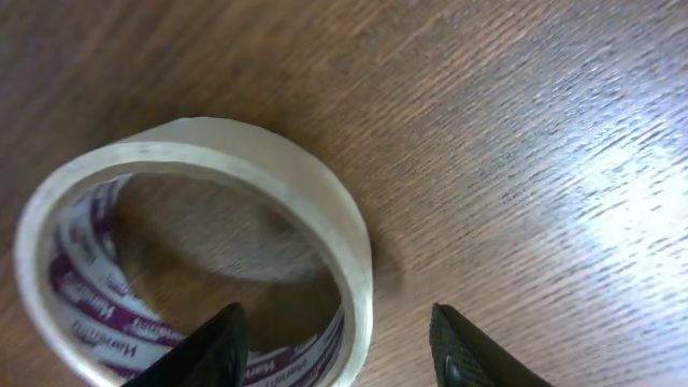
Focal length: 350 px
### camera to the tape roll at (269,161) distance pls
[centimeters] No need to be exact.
8 cm, roughly.

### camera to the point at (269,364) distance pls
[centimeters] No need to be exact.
12 cm, roughly.

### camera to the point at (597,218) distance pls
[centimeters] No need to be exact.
10 cm, roughly.

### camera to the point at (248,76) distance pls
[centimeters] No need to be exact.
9 cm, roughly.

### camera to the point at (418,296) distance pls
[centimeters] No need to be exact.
11 cm, roughly.

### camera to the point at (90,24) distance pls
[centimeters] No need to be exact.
9 cm, roughly.

